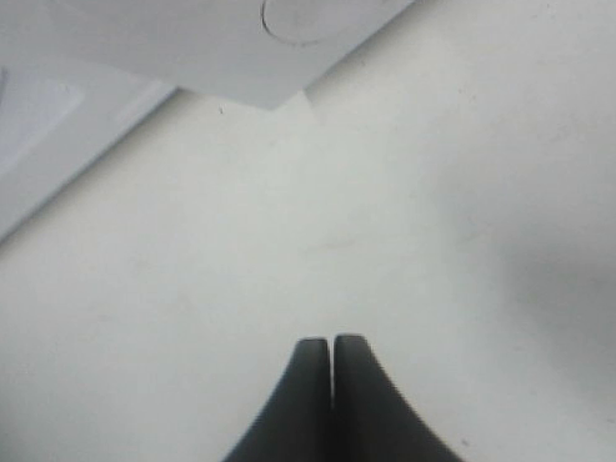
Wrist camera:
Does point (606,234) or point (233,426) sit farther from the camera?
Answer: Point (233,426).
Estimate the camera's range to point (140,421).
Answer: 9.9in.
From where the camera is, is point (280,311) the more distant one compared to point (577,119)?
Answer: Yes.
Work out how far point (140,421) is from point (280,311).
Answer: 3.2in.
